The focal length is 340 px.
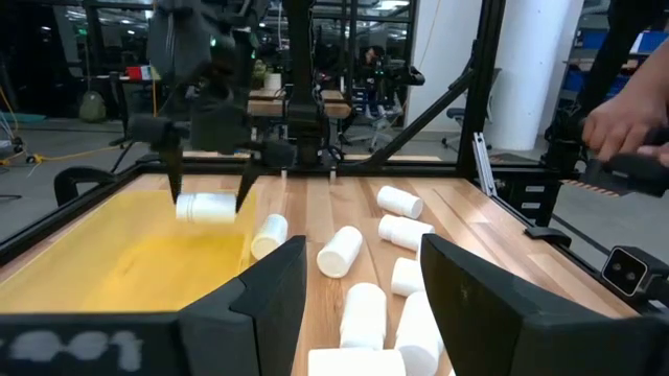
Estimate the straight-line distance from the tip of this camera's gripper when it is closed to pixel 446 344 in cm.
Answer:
3.5

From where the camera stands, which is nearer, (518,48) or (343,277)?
(343,277)

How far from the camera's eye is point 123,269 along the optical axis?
401mm

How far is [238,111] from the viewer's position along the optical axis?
1.170ft

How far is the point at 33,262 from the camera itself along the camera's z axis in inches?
12.24

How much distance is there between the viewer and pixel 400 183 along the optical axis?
0.734 metres

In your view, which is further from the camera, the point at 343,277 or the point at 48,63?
the point at 48,63

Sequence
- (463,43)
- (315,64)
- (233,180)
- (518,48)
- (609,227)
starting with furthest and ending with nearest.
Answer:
(463,43) > (518,48) > (609,227) > (233,180) > (315,64)

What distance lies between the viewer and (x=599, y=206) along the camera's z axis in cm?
256.4

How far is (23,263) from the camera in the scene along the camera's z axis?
0.406 meters

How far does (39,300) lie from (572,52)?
13.948ft

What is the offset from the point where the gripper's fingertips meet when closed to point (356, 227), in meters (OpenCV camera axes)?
(0.021, 0.037, 0.424)

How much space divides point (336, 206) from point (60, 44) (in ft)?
14.723

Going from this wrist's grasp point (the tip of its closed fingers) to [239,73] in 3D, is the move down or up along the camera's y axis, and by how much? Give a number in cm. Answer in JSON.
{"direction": "up", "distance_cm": 14.7}

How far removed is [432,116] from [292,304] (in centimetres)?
70.6

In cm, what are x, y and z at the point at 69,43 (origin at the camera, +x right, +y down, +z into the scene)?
(-284.3, -157.3, 355.4)

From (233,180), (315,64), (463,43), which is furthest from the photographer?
(463,43)

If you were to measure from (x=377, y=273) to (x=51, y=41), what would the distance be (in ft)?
15.427

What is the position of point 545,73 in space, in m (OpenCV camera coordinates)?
(1.976, -1.120, 3.186)

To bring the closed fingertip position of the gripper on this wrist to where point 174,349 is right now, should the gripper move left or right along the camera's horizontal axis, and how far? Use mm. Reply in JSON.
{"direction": "left", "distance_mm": 27}

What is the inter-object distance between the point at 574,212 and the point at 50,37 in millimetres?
5192

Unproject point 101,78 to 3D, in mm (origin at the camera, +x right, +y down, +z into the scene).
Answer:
(-2554, -1222, 3634)

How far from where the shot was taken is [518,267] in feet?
1.447

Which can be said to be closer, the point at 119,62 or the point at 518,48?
the point at 518,48

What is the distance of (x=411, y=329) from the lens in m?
0.283

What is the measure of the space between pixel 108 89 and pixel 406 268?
4489mm

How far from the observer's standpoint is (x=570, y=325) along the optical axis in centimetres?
5.0
